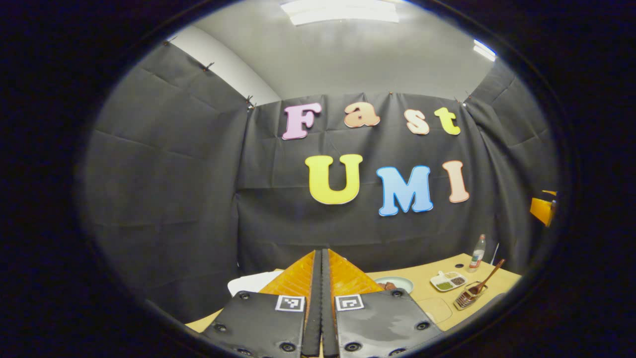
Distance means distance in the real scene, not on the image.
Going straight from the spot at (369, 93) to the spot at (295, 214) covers 115.3 centimeters.
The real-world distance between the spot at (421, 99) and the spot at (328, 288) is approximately 142.3 centimeters.
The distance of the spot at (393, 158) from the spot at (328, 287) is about 92.9 centimeters.
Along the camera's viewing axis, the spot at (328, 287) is 7.9 centimeters out.
